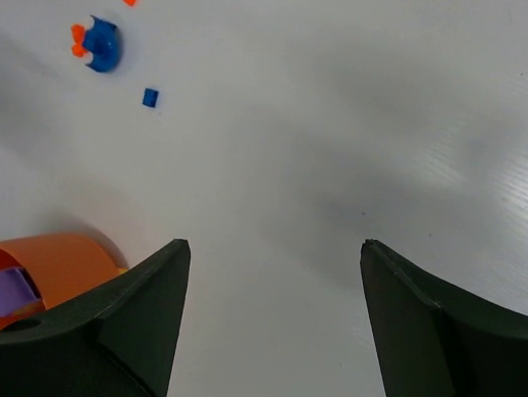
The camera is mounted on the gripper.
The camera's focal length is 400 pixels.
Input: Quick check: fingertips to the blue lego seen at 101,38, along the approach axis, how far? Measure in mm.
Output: The blue lego seen at 101,38: 269 millimetres.
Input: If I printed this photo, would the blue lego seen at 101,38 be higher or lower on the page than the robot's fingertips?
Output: In the photo, the blue lego seen at 101,38 appears higher than the robot's fingertips.
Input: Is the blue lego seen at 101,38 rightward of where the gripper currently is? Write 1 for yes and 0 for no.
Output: 0
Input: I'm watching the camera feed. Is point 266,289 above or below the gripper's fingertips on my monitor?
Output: In the photo, point 266,289 is below the gripper's fingertips.
